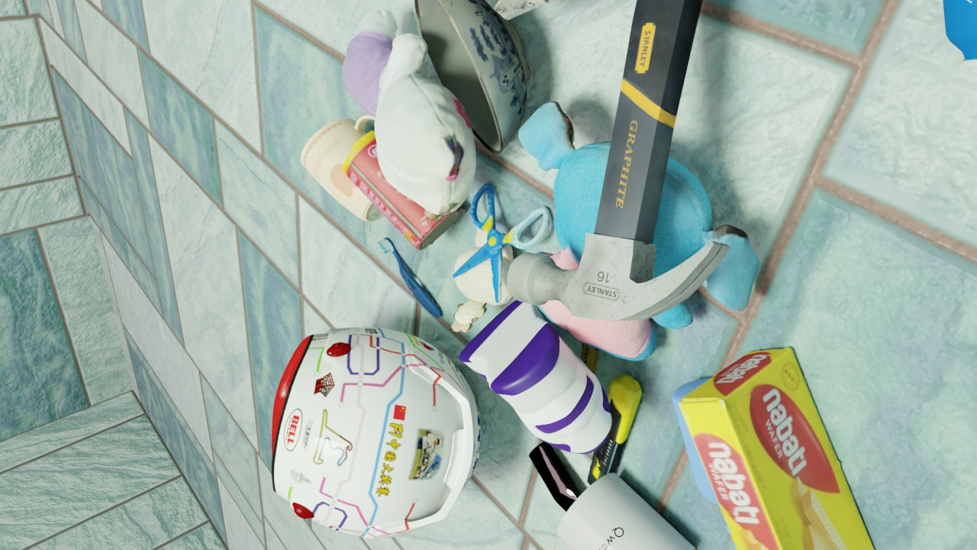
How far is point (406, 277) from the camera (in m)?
0.862
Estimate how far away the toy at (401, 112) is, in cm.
65.5
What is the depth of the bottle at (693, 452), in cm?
55.5
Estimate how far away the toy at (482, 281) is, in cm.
71.5
